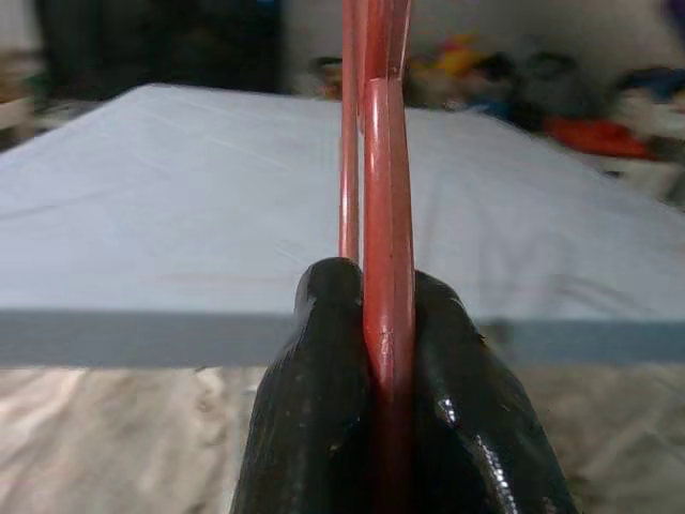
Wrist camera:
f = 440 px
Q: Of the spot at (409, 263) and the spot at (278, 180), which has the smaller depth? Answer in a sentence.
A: For the spot at (409, 263) versus the spot at (278, 180), closer to the camera is the spot at (409, 263).
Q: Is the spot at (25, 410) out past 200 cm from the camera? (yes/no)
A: no
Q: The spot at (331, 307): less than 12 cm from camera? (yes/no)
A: yes
